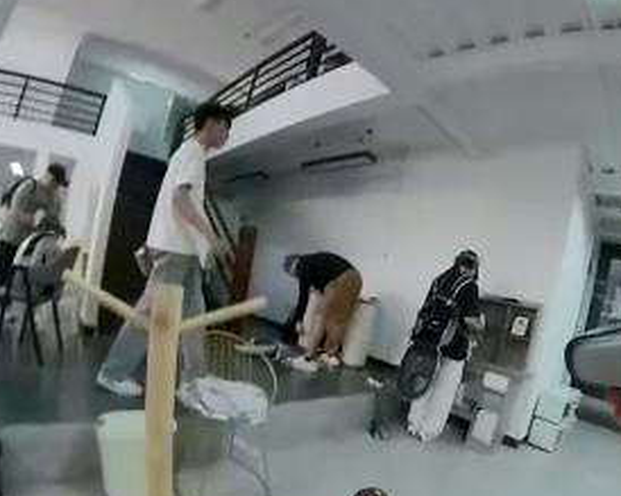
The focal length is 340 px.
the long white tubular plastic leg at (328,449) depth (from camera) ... can't see any long white tubular plastic leg
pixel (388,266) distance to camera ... 372 cm
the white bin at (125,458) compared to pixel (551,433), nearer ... the white bin at (125,458)
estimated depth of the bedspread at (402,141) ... no bedspread in view
